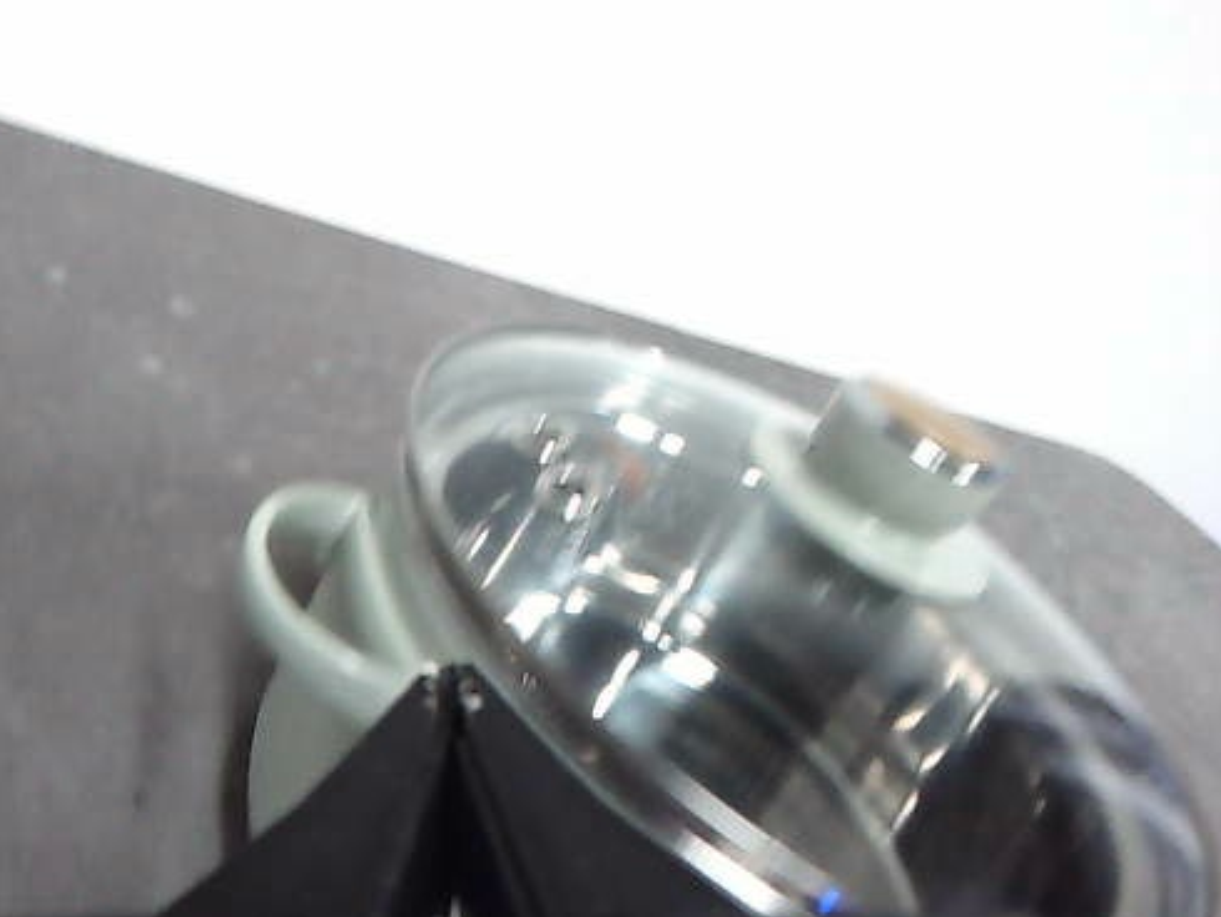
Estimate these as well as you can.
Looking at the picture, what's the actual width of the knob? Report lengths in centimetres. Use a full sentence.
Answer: Edge to edge, the knob spans 4.3 centimetres.
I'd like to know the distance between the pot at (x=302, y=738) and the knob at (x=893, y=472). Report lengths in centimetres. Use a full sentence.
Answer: The distance separating the pot and the knob is roughly 16.2 centimetres.
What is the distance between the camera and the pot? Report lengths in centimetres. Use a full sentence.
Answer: Along the camera's viewing axis, the pot is 29.4 centimetres out.
